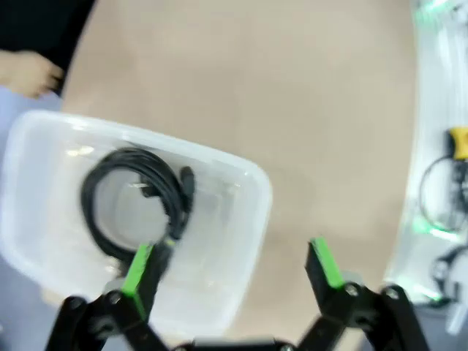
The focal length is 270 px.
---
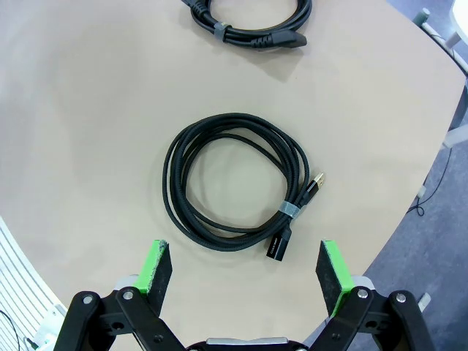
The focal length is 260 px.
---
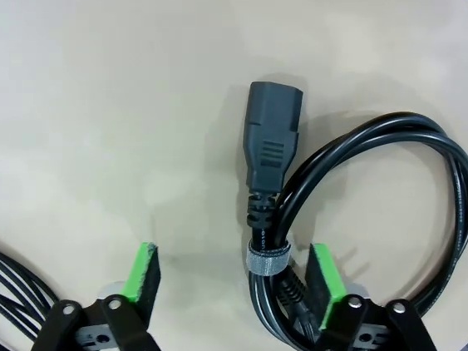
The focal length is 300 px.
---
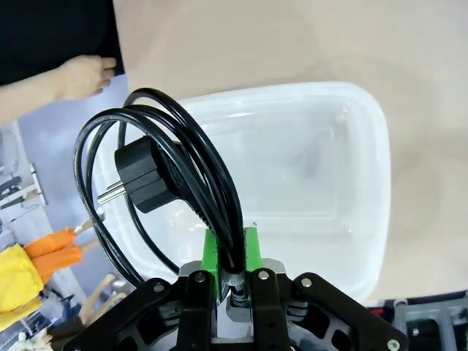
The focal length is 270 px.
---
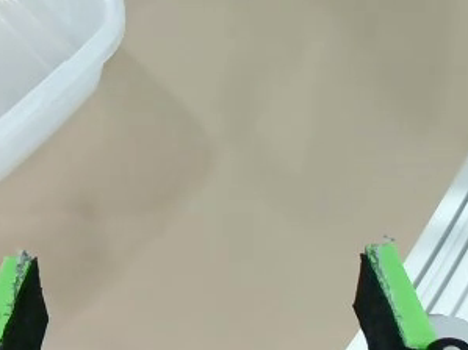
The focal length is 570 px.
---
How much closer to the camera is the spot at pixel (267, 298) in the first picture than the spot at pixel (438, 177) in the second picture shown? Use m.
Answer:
0.691 m
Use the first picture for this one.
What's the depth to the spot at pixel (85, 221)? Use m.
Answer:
roughly 0.317 m
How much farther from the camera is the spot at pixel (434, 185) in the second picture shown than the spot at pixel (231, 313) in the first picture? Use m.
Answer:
0.804 m
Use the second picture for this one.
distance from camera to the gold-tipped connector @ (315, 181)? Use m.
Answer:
roughly 0.243 m
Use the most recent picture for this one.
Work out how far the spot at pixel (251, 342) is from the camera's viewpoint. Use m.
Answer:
roughly 0.411 m
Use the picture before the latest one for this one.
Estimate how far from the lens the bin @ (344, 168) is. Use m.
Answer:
roughly 0.302 m
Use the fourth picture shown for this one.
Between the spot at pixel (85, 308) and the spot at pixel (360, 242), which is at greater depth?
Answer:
the spot at pixel (85, 308)
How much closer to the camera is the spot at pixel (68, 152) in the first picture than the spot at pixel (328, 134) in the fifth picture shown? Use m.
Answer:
0.115 m
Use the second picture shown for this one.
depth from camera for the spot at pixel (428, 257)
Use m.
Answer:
roughly 1.047 m
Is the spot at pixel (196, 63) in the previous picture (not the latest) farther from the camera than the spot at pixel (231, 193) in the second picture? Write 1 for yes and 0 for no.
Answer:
1
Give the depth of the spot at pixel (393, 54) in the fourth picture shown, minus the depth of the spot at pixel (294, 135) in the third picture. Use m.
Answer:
0.115 m
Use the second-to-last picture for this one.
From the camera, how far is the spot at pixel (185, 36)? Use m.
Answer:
roughly 0.324 m
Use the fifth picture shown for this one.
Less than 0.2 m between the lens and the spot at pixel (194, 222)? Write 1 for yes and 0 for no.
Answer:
0
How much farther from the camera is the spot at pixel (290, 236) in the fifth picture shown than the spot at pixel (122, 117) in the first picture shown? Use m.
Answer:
0.072 m
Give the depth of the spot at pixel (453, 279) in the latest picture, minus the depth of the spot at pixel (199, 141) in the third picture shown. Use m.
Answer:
0.479 m
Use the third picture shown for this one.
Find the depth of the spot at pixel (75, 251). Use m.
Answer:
roughly 0.154 m
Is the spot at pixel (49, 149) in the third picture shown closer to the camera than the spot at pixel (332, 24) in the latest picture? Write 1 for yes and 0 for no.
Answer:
1
